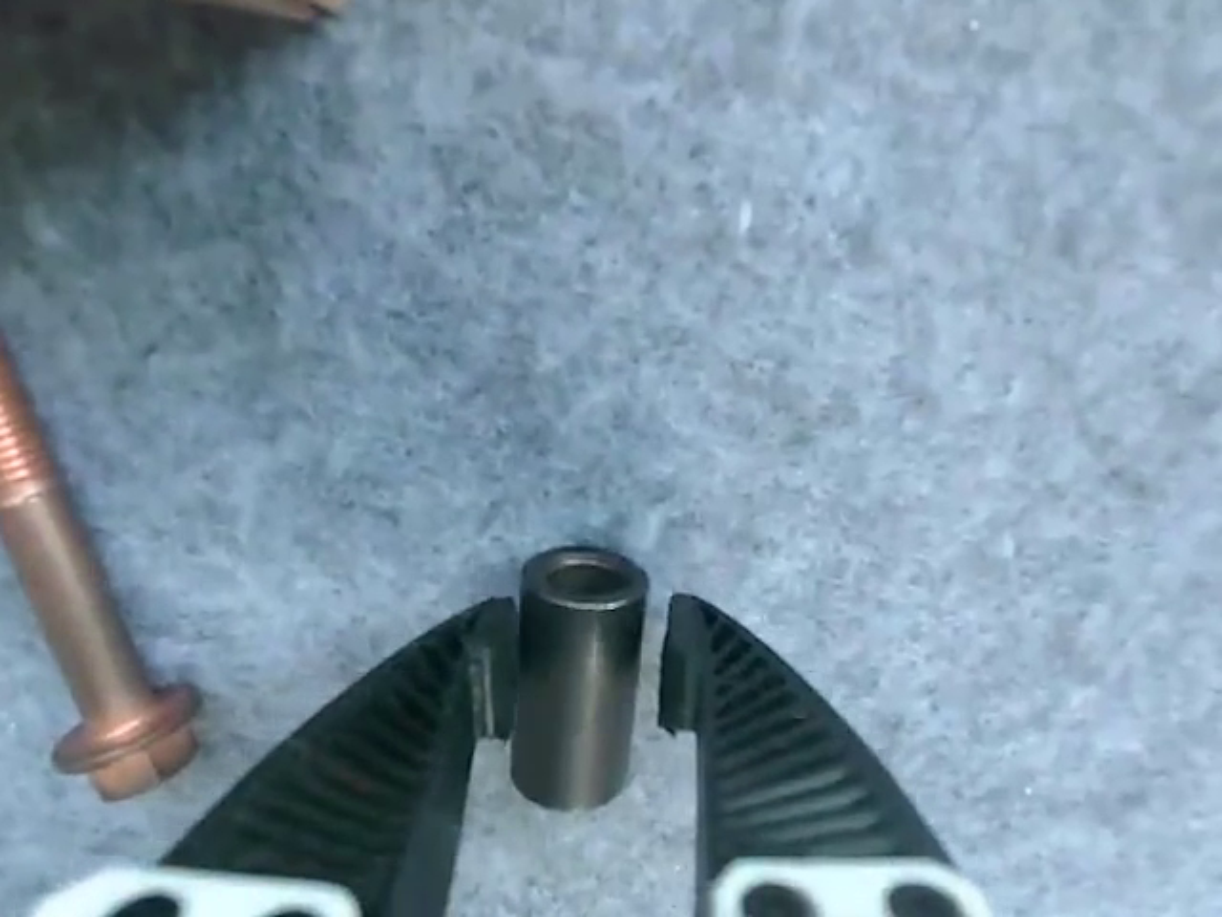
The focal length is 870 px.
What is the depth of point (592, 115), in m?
0.107
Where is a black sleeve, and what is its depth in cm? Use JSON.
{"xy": [583, 698], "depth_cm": 10.9}
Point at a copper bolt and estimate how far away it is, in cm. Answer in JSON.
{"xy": [69, 575], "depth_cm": 11.9}
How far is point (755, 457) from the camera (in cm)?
12.1
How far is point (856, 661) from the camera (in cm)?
13.3
